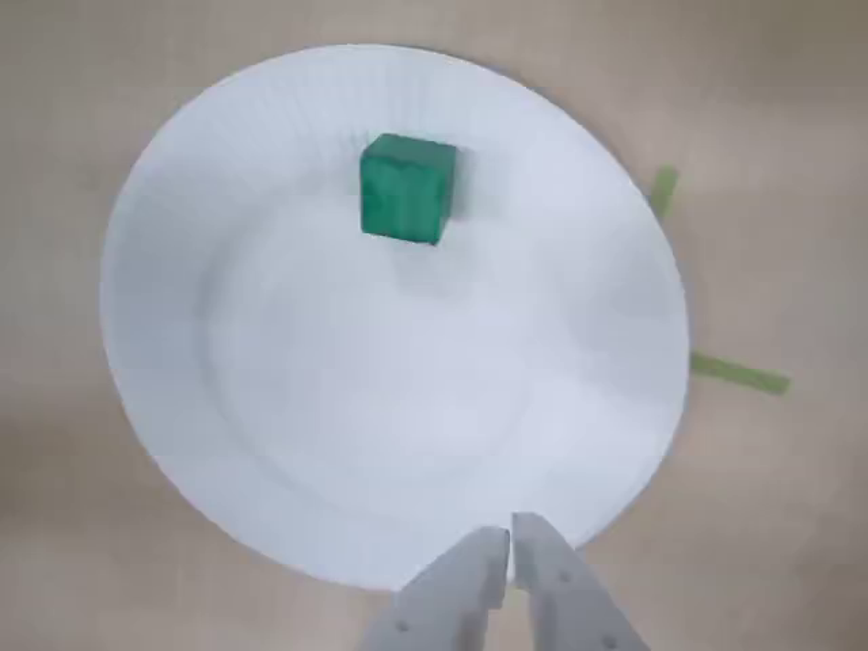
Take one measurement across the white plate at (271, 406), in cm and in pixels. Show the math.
True size ≈ 18.3 cm
Edge pixels: (105, 347), (688, 347)
Size in pixels = 688 - 105 = 583 px
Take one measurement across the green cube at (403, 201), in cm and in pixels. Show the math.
True size ≈ 2.5 cm
Edge pixels: (398, 238), (413, 138)
Size in pixels = sqrt((413 - 398)^2 + (238 - 138)^2) = 101 px
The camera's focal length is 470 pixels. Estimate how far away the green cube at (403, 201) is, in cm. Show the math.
Distance = focal length * true size / size in pixels = 470 * 2.5 / 101 = 11.6 cm
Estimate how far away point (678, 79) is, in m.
0.116
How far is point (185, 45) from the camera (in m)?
0.130
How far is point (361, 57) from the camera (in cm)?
11.3
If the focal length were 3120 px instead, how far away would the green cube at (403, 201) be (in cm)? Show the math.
Distance = focal length * true size / size in pixels = 3120 * 2.5 / 101 = 77.2 cm
